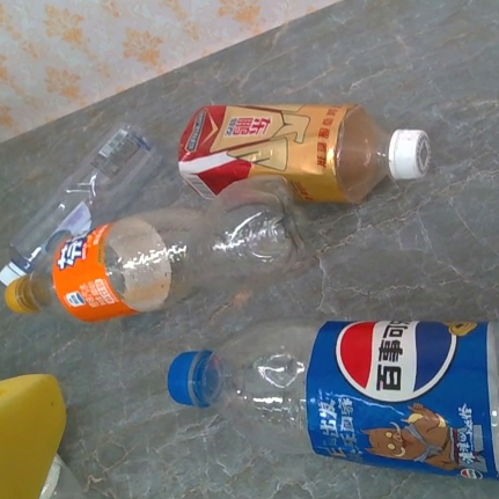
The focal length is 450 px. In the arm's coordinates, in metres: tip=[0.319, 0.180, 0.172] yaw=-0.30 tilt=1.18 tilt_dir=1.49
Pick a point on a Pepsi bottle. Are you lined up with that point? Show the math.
Pepsi bottle: pixel (397, 397)
Going straight down, the gripper lands at: (443, 496)
Gap right in the image ~ -0.002 m
Gap up in the image ~ 0.029 m
Image right, in the arm's axes = (cos(yaw), sin(yaw)) = (cos(-0.30), sin(-0.30)) = (0.955, -0.296)
Image up, in the arm's axes = (-sin(yaw), cos(yaw)) = (0.296, 0.955)
Move = gap right * image right + gap up * image up = -0.002 * (0.955, -0.296) + 0.029 * (0.296, 0.955) = (0.007, 0.028) m
Goal = tip + move = (0.319, 0.180) + (0.007, 0.028) = (0.326, 0.208) m
Distance to move = sqrt(0.007**2 + 0.028**2) = 0.029 m
Lined up (within 0.02 m)? 0.029 >= 0.02, so no
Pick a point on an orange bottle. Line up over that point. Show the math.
Orange bottle: pixel (144, 271)
Going straight down, the gripper lands at: (443, 496)
Gap right in the image ~ -0.152 m
Gap up in the image ~ 0.130 m
Image right, in the arm's axes = (cos(yaw), sin(yaw)) = (cos(-0.30), sin(-0.30)) = (0.955, -0.296)
Image up, in the arm's axes = (-sin(yaw), cos(yaw)) = (0.296, 0.955)
Move = gap right * image right + gap up * image up = -0.152 * (0.955, -0.296) + 0.130 * (0.296, 0.955) = (-0.107, 0.169) m
Goal = tip + move = (0.319, 0.180) + (-0.107, 0.169) = (0.212, 0.349) m
Distance to move = sqrt((-0.107)**2 + 0.169**2) = 0.200 m
Lined up before moving (within 0.02 m)? 0.200 >= 0.02, so no
